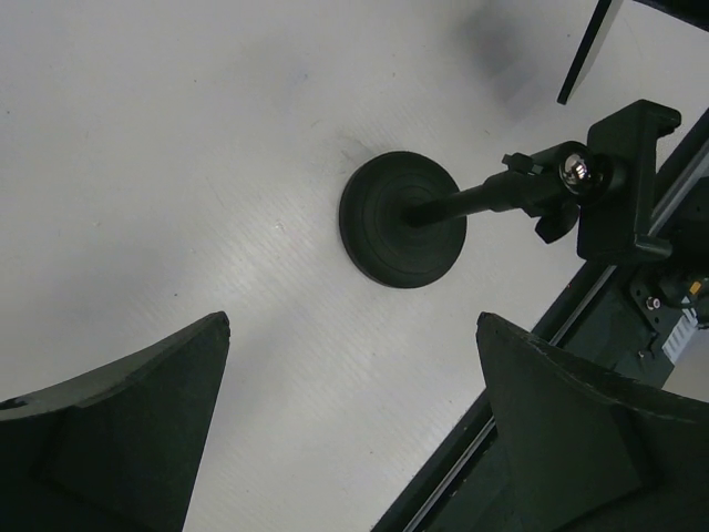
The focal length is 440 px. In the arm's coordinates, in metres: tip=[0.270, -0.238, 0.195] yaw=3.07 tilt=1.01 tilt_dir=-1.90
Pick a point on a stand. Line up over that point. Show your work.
Stand: at (401, 220)
Spot straight below the gripper: (259, 312)
Offset right in the picture ≈ 0.107 m
Offset up in the picture ≈ 0.073 m
Picture right, in the arm's axes = (cos(yaw), sin(yaw)) = (cos(3.07), sin(3.07)) = (-0.997, 0.072)
Picture up, in the arm's axes = (-sin(yaw), cos(yaw)) = (-0.072, -0.997)
Move = offset right × picture right + offset up × picture up = 0.107 × (-0.997, 0.072) + 0.073 × (-0.072, -0.997) = (-0.112, -0.065) m
Goal = tip + move = (0.270, -0.238) + (-0.112, -0.065) = (0.158, -0.303) m
Distance to move = √((-0.112)² + (-0.065)²) = 0.129 m
Lined up already (within 0.02 m)? 0.129 ≥ 0.02, so no
